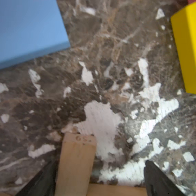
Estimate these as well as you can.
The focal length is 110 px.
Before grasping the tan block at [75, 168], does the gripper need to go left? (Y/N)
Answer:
Y
